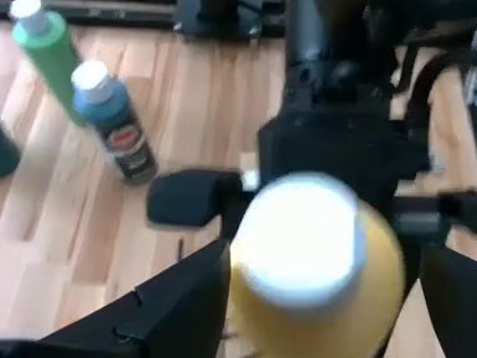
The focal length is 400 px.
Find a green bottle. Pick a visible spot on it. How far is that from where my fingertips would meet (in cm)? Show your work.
Where the fingertips would meet: at (328, 268), depth ≈ 11.0 cm
Green bottle: at (42, 35), depth ≈ 39.5 cm
Forward = object depth - fingertip depth = 39.5 - 11.0 = 28.5 cm
Right of the fingertips ≈ -25.7 cm
Down from the fingertips ≈ -18.1 cm
Straight-line distance = √(forward² + right² + down²) = √(28.5² + (-25.7)² + (-18.1)²) = 42.4 cm
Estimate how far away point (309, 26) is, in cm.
19.1
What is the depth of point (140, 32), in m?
0.589
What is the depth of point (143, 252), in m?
0.446
